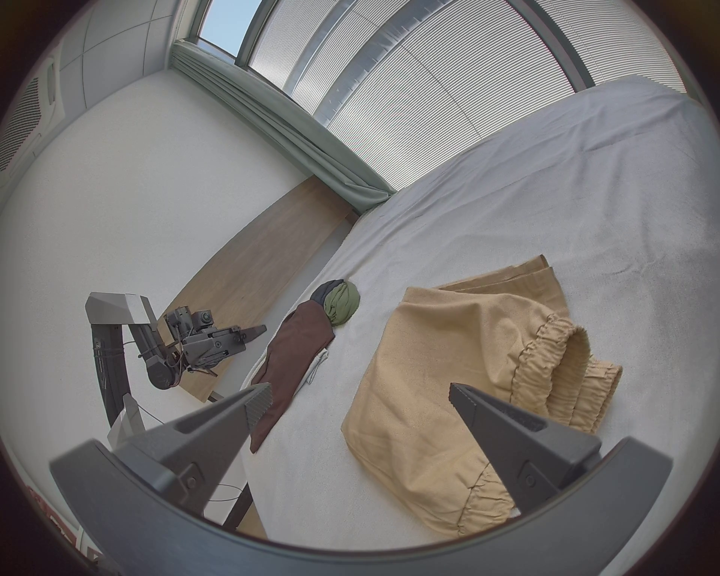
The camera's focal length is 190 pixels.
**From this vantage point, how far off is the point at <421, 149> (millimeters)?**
954

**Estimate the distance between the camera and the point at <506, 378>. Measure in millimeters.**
111

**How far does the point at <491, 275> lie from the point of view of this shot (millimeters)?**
197

